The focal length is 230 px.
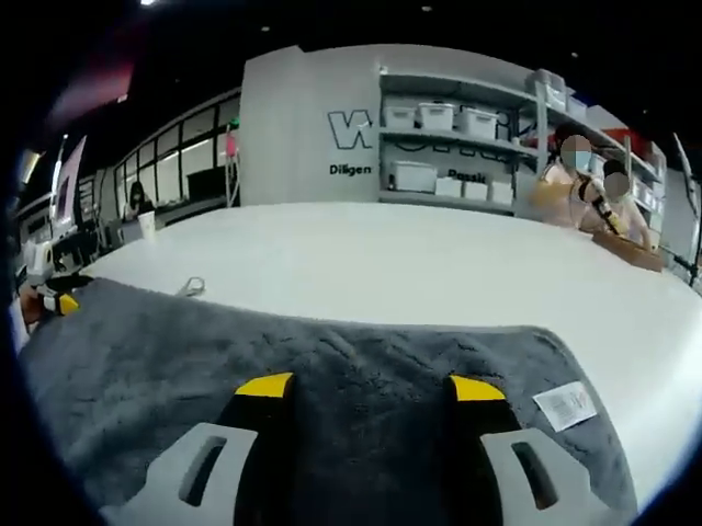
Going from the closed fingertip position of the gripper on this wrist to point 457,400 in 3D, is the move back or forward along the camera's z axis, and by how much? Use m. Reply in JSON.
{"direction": "back", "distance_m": 0.045}

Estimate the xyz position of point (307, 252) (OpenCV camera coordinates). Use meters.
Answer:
(-0.081, -0.029, 0.329)

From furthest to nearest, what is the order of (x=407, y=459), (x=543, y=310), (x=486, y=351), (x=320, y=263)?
(x=320, y=263)
(x=543, y=310)
(x=486, y=351)
(x=407, y=459)

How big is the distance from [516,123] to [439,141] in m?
1.033

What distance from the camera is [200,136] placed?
2.751 metres

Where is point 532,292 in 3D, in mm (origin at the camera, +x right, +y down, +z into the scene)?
(198, 23, 219)

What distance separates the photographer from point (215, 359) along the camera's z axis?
126mm

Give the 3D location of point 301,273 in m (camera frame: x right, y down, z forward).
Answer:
(-0.073, 0.001, 0.264)

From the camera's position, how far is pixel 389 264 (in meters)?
0.290

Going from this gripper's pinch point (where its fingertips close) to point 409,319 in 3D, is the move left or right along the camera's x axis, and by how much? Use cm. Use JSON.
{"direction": "right", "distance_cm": 2.6}

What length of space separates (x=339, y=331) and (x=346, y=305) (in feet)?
0.134

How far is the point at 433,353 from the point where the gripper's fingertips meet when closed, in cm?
3.7

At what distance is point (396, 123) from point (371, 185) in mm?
802

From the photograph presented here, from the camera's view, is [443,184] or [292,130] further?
[292,130]

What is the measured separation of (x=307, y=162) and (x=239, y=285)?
2534 millimetres

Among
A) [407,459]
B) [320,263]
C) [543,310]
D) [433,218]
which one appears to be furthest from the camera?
[433,218]

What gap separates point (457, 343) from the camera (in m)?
0.149

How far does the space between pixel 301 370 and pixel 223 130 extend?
162.56 inches

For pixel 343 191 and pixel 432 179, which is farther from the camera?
pixel 343 191

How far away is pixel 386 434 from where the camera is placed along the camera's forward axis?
0.090 meters

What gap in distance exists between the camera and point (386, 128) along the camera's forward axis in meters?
1.636

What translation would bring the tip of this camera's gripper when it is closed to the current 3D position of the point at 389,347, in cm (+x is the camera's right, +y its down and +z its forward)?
(0.6, -0.5, 2.0)

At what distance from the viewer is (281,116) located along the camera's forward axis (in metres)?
2.117

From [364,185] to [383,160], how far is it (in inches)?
13.78

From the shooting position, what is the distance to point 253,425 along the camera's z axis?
2.52 inches

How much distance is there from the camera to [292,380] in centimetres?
10.7

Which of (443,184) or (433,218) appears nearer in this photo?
(433,218)
